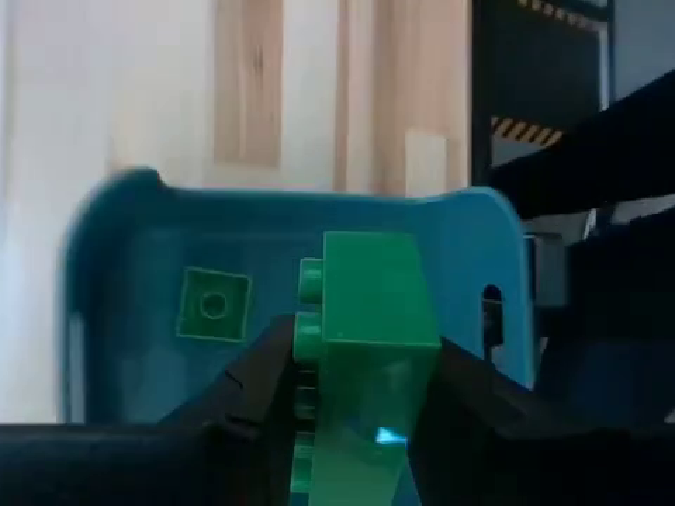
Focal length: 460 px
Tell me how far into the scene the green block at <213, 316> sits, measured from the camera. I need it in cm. ~22.7 centimeters.
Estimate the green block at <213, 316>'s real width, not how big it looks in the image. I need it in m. ~0.033 meters.
